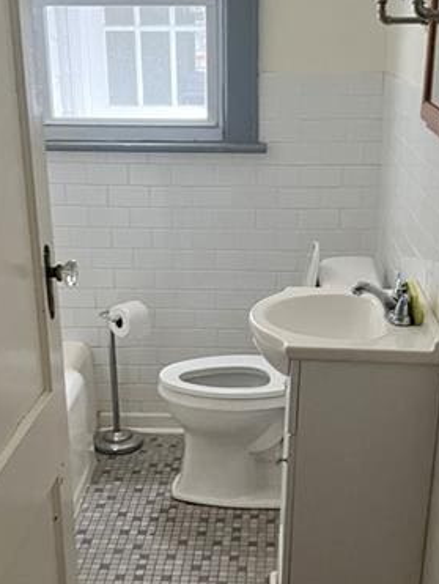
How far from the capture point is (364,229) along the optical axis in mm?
3199

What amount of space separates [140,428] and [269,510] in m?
0.80

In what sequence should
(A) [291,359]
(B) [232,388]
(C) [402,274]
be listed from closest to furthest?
(A) [291,359], (C) [402,274], (B) [232,388]

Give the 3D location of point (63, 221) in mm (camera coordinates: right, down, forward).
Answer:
(-591, -264, 3282)

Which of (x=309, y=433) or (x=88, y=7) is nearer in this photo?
(x=309, y=433)

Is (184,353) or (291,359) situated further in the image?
(184,353)

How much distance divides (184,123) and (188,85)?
141 mm

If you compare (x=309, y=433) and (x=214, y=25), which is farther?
(x=214, y=25)

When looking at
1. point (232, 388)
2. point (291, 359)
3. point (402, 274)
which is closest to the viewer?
point (291, 359)

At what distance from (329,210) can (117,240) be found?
0.81 metres

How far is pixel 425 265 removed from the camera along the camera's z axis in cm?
206

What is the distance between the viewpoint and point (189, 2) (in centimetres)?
316

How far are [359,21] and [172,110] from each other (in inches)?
29.7

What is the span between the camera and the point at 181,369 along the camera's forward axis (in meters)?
2.97

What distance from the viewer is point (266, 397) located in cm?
274

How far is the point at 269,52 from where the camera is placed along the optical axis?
3109mm

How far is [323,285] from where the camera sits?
2.71m

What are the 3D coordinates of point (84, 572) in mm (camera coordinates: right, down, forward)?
(-411, 850, 2517)

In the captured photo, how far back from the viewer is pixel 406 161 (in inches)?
97.8

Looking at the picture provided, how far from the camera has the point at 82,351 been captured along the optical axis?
325 centimetres

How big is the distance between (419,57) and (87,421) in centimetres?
172

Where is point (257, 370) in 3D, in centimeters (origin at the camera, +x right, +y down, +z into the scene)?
(14, 28, 302)

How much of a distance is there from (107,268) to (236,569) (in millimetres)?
1303
